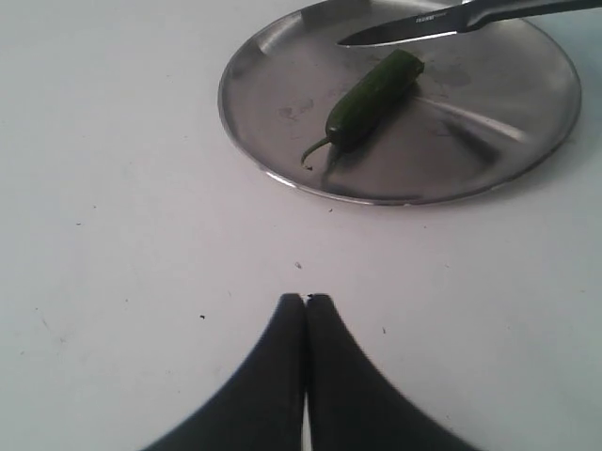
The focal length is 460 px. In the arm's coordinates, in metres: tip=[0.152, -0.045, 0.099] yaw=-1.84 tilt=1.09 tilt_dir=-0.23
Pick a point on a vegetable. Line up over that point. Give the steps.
Vegetable: pixel (358, 112)
Going straight down, the gripper lands at: (322, 445)
Offset right in the picture ≈ 0.032 m
Offset up in the picture ≈ 0.206 m
Picture right, in the arm's axes = (cos(yaw), sin(yaw)) = (cos(-1.84), sin(-1.84)) = (-0.266, -0.964)
Picture up, in the arm's axes = (-sin(yaw), cos(yaw)) = (0.964, -0.266)
Move = offset right × picture right + offset up × picture up = 0.032 × (-0.266, -0.964) + 0.206 × (0.964, -0.266) = (0.190, -0.086) m
New position = tip + move = (0.152, -0.045) + (0.190, -0.086) = (0.342, -0.131) m
Distance to move = √(0.190² + (-0.086)²) = 0.209 m
Lined up before moving (within 0.02 m)? 0.209 ≥ 0.02, so no
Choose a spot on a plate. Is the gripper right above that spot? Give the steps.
Plate: pixel (492, 105)
Going straight down, the gripper lands at: (322, 445)
Offset right in the picture ≈ 0.131 m
Offset up in the picture ≈ 0.227 m
Picture right, in the arm's axes = (cos(yaw), sin(yaw)) = (cos(-1.84), sin(-1.84)) = (-0.266, -0.964)
Picture up, in the arm's axes = (-sin(yaw), cos(yaw)) = (0.964, -0.266)
Move = offset right × picture right + offset up × picture up = 0.131 × (-0.266, -0.964) + 0.227 × (0.964, -0.266) = (0.184, -0.187) m
New position = tip + move = (0.152, -0.045) + (0.184, -0.187) = (0.336, -0.232) m
Distance to move = √(0.184² + (-0.187)²) = 0.262 m
Lined up (within 0.02 m)? 0.262 ≥ 0.02, so no
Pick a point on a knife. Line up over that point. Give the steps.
Knife: pixel (431, 27)
Going straight down, the gripper lands at: (322, 445)
Offset right in the picture ≈ 0.094 m
Offset up in the picture ≈ 0.290 m
Picture right, in the arm's axes = (cos(yaw), sin(yaw)) = (cos(-1.84), sin(-1.84)) = (-0.266, -0.964)
Picture up, in the arm's axes = (-sin(yaw), cos(yaw)) = (0.964, -0.266)
Move = offset right × picture right + offset up × picture up = 0.094 × (-0.266, -0.964) + 0.290 × (0.964, -0.266) = (0.255, -0.168) m
New position = tip + move = (0.152, -0.045) + (0.255, -0.168) = (0.407, -0.213) m
Distance to move = √(0.255² + (-0.168)²) = 0.305 m
Lined up before moving (within 0.02 m)? 0.305 ≥ 0.02, so no
